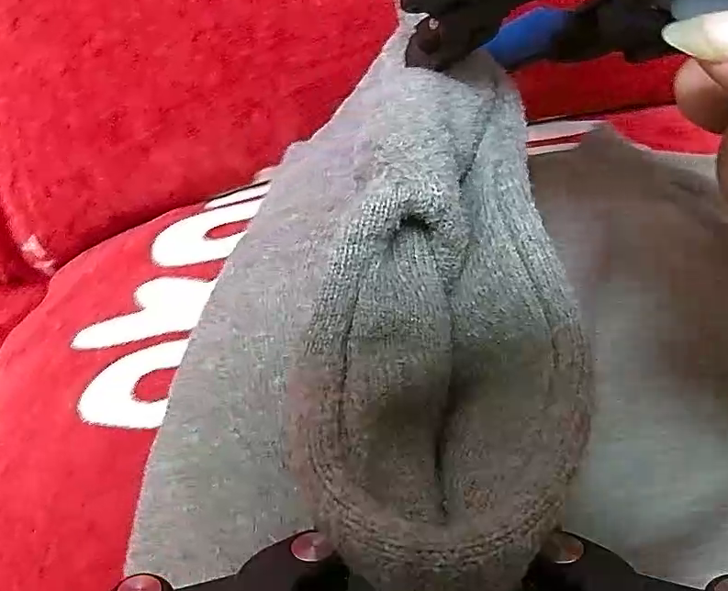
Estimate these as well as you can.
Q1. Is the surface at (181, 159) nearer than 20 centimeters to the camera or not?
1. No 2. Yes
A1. 1

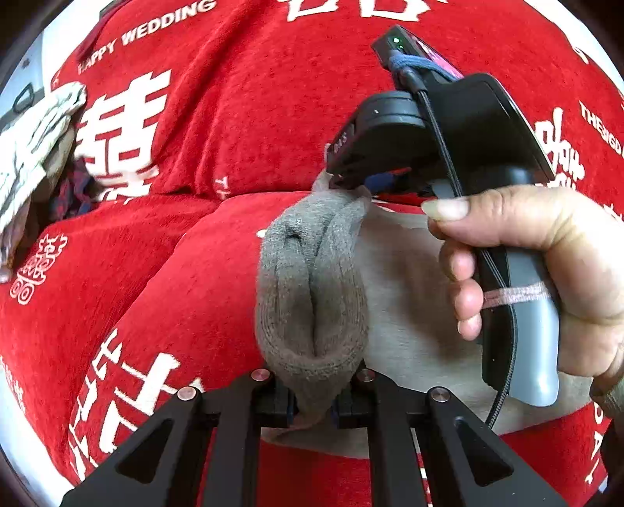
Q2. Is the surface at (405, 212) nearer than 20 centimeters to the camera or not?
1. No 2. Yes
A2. 1

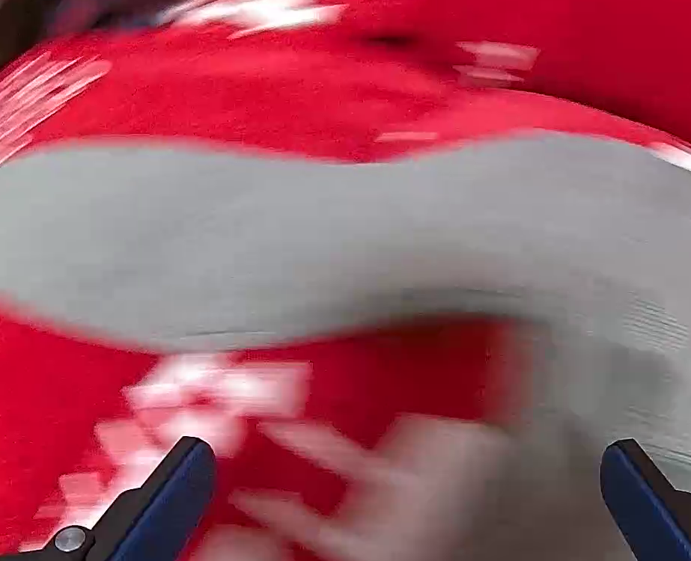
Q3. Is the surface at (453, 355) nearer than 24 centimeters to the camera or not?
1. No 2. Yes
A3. 2

